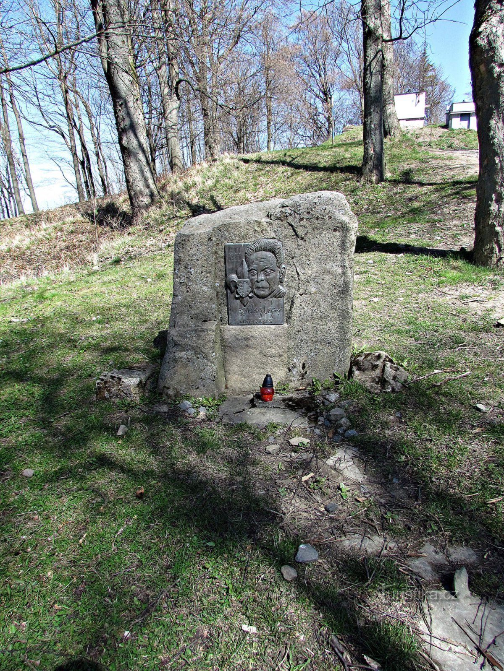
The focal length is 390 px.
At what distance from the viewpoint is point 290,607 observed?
1.80 meters

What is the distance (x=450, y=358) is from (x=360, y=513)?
6.72ft

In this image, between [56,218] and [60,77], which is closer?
[60,77]

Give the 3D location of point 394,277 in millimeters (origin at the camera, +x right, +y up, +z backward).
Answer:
(2200, 897, -6004)

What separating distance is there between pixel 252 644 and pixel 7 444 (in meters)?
2.28

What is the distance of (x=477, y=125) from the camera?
5.28 meters

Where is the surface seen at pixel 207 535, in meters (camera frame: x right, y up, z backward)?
(-0.25, -1.11, -2.15)

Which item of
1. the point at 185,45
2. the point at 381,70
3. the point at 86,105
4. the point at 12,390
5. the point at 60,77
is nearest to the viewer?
the point at 12,390

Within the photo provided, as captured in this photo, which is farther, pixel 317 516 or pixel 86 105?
pixel 86 105

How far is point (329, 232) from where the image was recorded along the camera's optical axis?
320 cm

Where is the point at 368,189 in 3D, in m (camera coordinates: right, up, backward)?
(2.89, 3.62, -9.65)

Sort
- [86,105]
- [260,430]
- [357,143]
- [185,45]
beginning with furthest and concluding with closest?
[86,105] > [357,143] > [185,45] > [260,430]

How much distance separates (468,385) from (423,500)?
4.38 feet

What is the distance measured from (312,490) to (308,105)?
38.4m

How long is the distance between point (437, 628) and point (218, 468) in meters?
1.47

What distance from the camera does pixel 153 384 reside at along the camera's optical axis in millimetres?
3688

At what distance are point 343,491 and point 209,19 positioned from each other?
7.87m

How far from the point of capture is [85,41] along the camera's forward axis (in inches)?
182

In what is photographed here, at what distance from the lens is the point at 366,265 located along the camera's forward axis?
21.6 ft

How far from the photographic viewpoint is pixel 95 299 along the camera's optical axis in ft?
20.4

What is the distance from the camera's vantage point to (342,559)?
2008 mm

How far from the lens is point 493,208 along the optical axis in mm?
5281

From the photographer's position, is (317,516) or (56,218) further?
(56,218)
